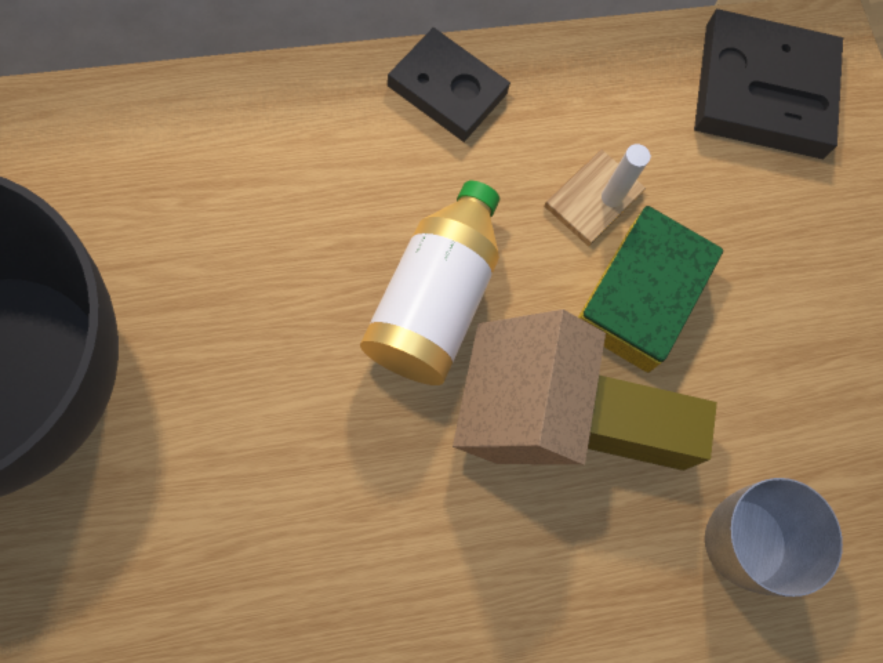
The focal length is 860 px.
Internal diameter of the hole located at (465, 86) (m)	0.024
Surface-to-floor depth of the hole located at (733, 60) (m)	0.004
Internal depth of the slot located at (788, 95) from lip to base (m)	0.008
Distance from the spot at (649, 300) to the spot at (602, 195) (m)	0.101
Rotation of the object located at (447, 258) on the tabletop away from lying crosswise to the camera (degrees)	67
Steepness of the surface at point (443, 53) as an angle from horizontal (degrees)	0
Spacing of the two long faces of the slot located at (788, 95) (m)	0.015
